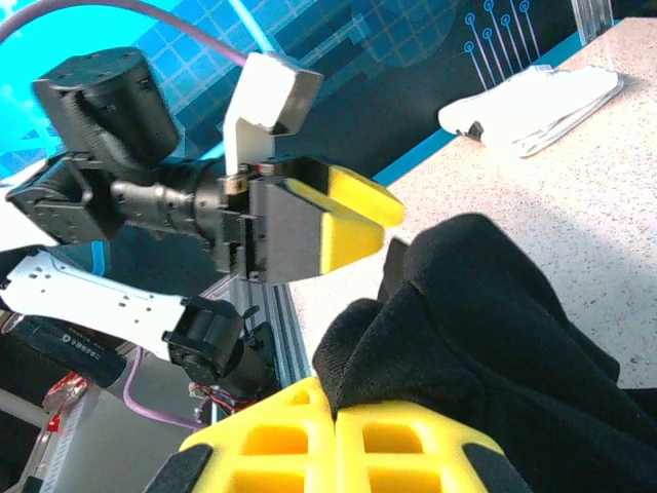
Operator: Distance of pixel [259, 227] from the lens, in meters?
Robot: 0.226 m
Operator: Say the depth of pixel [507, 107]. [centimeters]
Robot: 57.8 cm
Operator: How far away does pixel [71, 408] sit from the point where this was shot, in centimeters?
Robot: 80.5 cm
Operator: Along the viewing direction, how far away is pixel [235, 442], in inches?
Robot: 2.5 in
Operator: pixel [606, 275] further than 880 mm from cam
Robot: nope
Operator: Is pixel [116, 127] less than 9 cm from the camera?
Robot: nope
